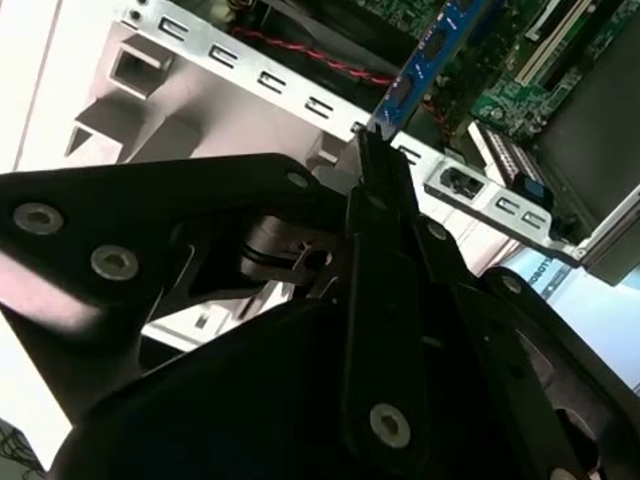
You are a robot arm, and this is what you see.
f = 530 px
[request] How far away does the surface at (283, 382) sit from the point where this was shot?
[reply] Looks like 73 mm.
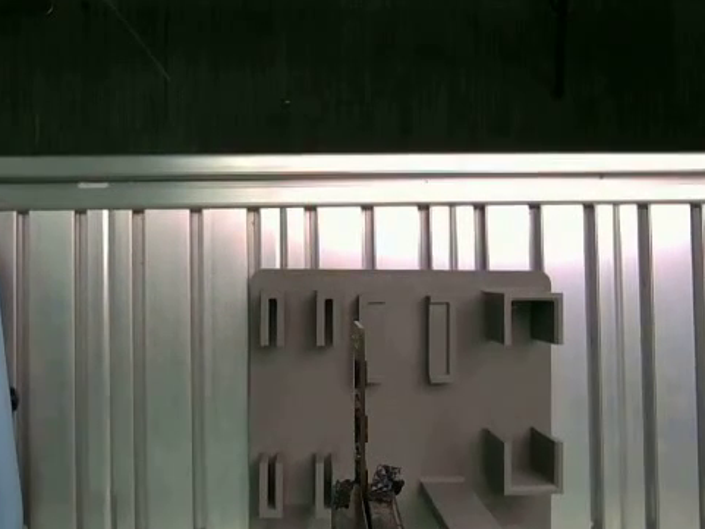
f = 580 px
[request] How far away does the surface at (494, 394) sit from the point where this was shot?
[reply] Looks like 404 mm.
